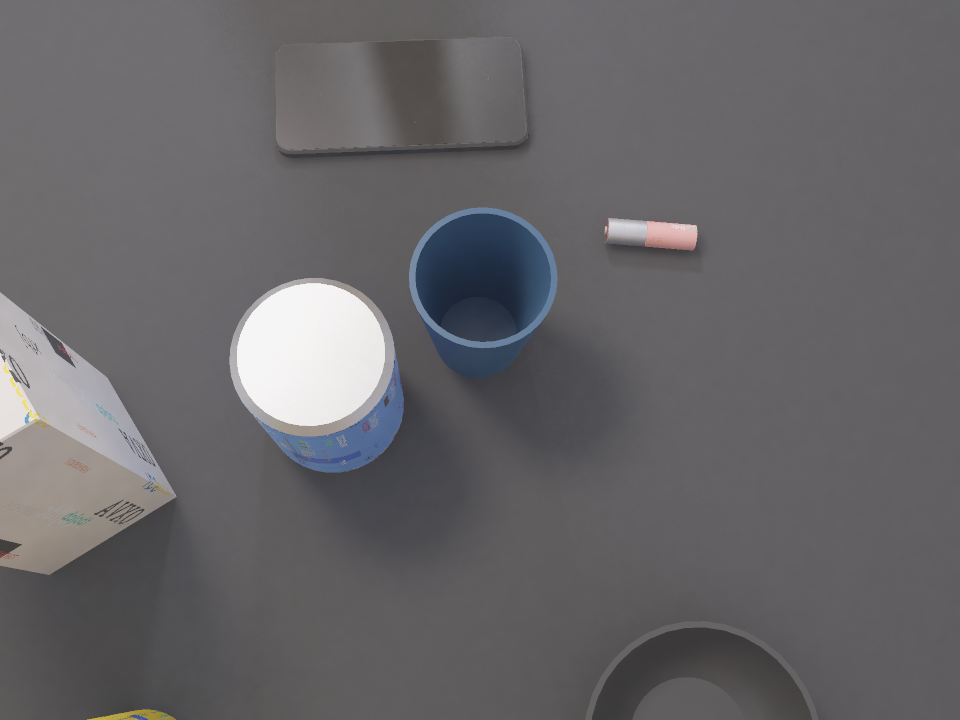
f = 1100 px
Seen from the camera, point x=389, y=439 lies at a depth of 57.4 centimeters.
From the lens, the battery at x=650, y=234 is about 61.1 centimeters away.
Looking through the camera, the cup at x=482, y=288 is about 59.9 centimeters away.
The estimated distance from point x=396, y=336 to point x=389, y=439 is 6.3 centimeters.
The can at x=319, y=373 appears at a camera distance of 48.7 centimeters.
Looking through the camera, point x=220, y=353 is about 60.1 centimeters away.
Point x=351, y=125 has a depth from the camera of 62.9 centimeters.
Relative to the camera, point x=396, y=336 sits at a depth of 60.6 centimeters.
